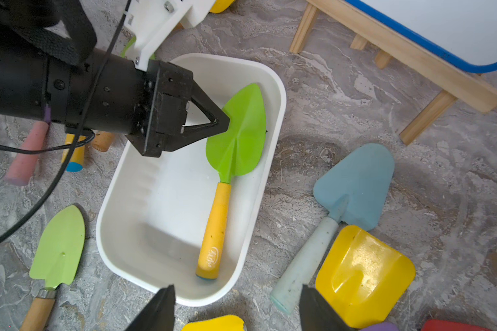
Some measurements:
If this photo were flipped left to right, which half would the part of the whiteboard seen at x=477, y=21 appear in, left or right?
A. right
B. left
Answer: B.
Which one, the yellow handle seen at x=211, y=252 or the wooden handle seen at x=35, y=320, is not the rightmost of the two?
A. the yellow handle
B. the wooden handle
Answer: B.
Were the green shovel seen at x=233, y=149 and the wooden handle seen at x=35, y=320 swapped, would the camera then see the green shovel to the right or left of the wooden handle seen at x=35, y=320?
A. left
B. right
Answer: A.
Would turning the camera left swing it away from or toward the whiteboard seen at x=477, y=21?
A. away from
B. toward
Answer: A.
